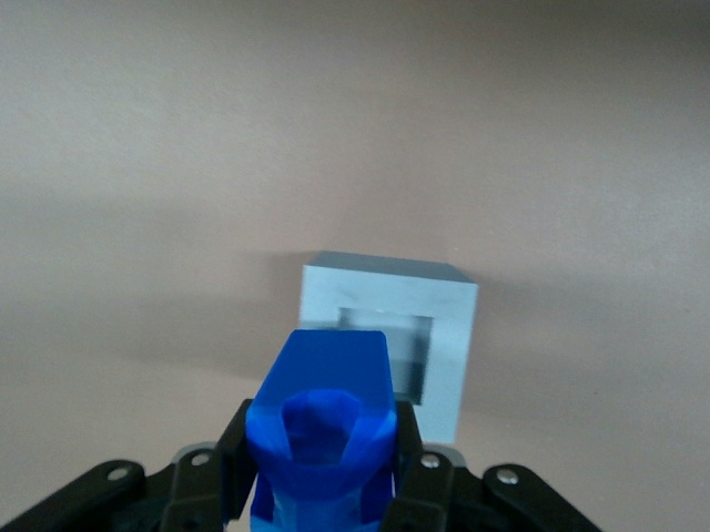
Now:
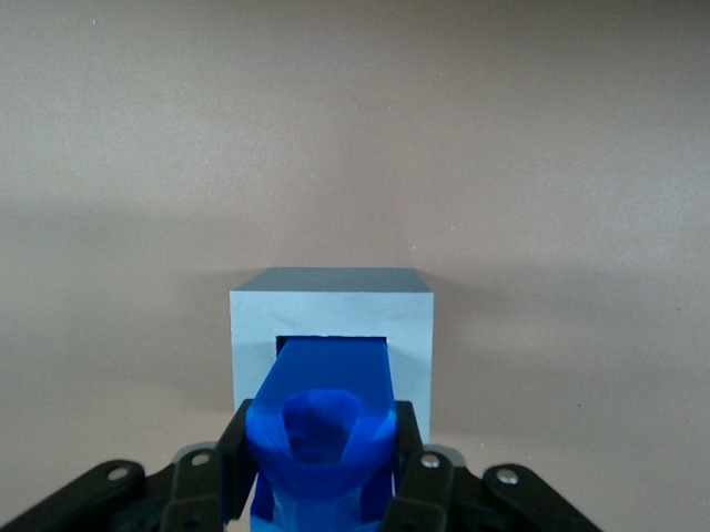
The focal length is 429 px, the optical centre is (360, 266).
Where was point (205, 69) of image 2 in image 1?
[278, 84]
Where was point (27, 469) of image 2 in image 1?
[100, 436]
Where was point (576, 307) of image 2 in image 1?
[596, 306]
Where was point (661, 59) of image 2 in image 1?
[681, 90]
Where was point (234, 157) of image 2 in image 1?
[300, 164]
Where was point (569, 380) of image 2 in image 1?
[588, 371]
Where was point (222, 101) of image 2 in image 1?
[292, 113]
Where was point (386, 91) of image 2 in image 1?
[438, 110]
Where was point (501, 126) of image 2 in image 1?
[538, 144]
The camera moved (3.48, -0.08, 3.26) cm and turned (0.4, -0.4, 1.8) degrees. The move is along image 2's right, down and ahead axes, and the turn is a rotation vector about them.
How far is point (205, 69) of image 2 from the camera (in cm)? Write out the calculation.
Match in image 1: (278, 84)
Lens distortion: small
Corrected for the turn = (278, 84) rotated by (-0.4, 0.4, -1.8) degrees = (276, 90)
Disparity in x = 276 - 205 = 71 px
Pixels from centre = 276 - 360 = -84 px
Depth = (focal length · move right - pixels from centre · move ahead) / disparity = (429 · 3.48 - (-84) · 3.26) / 71 = (1492.92 - (-273.84)) / 71 = 1766.76 / 71 = 24.9 cm
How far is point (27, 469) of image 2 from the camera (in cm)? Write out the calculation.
Match in image 1: (100, 436)
Lens distortion: small
Corrected for the turn = (100, 436) rotated by (-0.4, 0.4, -1.8) degrees = (109, 447)
Disparity in x = 109 - 27 = 82 px
Pixels from centre = 109 - 360 = -251 px
Depth = (focal length · move right - pixels from centre · move ahead) / disparity = (429 · 3.48 - (-251) · 3.26) / 82 = (1492.92 - (-818.26)) / 82 = 2311.18 / 82 = 28.2 cm
